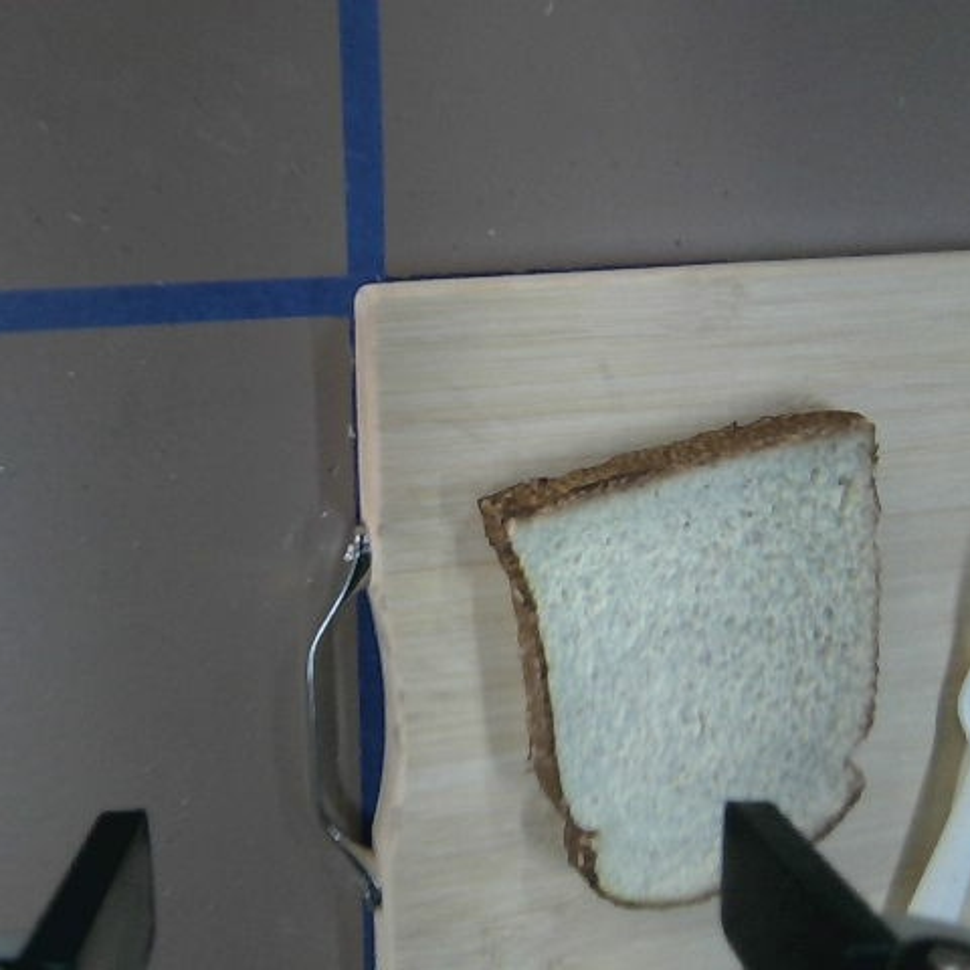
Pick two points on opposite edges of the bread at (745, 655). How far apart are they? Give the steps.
Physical size: about 10.4 cm
Edges: (528, 701), (876, 629)
Size in pixels = sqrt((876 - 528)^2 + (701 - 629)^2) = 355 px
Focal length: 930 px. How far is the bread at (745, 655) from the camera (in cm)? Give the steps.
Distance = focal length * physical size / size in pixels = 930 * 10.4 / 355 = 27.2 cm
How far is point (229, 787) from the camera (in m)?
0.27
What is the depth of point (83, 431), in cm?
23.5
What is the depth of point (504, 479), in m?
0.25
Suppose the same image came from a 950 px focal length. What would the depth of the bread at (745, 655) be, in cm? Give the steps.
Distance = focal length * physical size / size in pixels = 950 * 10.4 / 355 = 27.8 cm
